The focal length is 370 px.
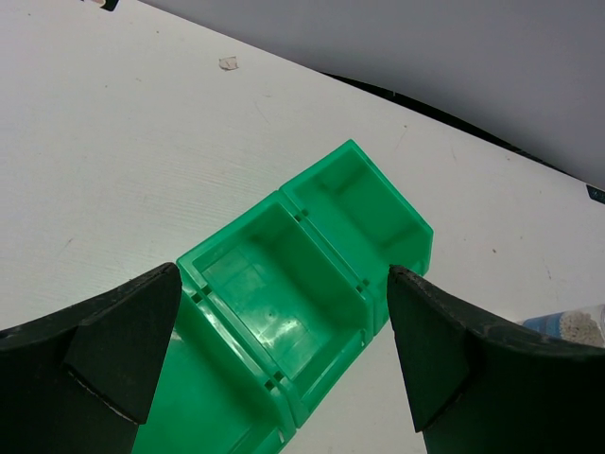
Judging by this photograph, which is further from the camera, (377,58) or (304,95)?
(377,58)

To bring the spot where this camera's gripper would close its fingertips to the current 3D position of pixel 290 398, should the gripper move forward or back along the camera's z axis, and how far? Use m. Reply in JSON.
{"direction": "forward", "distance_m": 0.142}

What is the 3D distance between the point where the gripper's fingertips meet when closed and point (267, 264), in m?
0.260

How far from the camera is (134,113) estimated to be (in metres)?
0.422

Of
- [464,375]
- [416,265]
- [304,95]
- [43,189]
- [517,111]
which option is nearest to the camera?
[464,375]

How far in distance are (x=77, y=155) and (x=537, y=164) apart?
0.744 m

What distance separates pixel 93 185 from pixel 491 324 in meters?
0.388

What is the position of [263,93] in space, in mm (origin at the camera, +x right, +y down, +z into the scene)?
(-44, -187, 504)

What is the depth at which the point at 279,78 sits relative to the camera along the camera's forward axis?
0.524 meters

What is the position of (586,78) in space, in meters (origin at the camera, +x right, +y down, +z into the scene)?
(0.445, -0.233, 0.561)

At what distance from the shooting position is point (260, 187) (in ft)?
1.459

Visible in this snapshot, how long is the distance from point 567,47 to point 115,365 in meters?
0.680

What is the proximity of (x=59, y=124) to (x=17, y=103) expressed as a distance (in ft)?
0.142

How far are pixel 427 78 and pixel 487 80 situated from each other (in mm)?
94

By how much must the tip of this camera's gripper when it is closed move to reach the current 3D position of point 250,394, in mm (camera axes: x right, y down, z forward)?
(-33, 122, 163)

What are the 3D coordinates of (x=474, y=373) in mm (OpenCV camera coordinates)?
(37, 29, 76)

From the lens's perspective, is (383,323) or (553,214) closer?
(383,323)

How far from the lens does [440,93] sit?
2.077ft

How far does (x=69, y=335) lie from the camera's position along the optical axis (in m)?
0.078

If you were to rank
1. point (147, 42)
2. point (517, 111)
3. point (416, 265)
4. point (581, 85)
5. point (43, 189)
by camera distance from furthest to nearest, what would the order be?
point (517, 111) > point (581, 85) > point (147, 42) > point (416, 265) > point (43, 189)

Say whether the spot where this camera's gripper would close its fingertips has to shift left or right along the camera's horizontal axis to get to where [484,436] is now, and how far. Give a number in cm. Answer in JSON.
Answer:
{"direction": "right", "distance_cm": 4.4}

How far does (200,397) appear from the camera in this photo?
0.332 metres

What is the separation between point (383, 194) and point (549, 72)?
38.0 centimetres

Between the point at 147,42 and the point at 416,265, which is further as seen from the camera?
the point at 147,42

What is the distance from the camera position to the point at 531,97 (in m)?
0.607

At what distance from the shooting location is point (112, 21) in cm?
45.8

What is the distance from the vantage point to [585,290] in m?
0.596
